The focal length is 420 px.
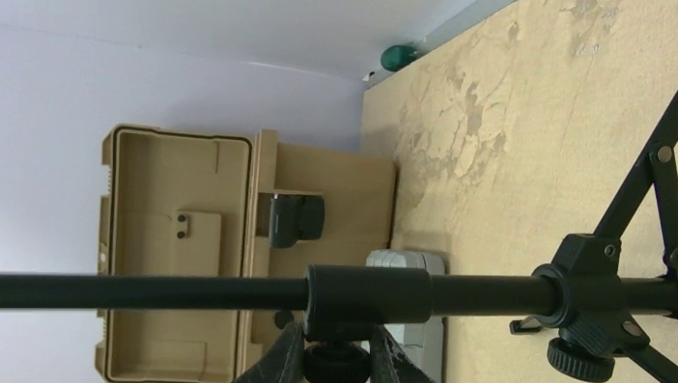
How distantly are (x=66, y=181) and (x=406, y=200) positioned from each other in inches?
20.02

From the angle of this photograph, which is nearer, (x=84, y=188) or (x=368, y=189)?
(x=368, y=189)

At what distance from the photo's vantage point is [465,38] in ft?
1.20

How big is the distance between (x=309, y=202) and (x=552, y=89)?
0.26 metres

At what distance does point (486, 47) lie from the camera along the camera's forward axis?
1.084 ft

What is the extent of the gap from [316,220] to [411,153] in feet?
0.43

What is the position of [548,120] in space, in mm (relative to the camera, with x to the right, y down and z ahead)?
(128, -44, 256)

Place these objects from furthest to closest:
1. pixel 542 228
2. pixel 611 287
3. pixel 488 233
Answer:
pixel 488 233 → pixel 542 228 → pixel 611 287

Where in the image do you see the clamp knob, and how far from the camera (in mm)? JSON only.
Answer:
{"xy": [336, 365], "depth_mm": 100}

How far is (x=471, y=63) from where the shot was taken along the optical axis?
352 mm

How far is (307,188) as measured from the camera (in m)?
0.46

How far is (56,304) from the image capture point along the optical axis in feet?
0.32

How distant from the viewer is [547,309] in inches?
5.15

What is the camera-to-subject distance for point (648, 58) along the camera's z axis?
19.1 cm

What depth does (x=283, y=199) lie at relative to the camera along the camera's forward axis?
0.42 m

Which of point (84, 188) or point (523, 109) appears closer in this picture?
point (523, 109)

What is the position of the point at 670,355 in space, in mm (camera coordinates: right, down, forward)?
(136, 67, 167)

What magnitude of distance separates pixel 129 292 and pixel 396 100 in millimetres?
470
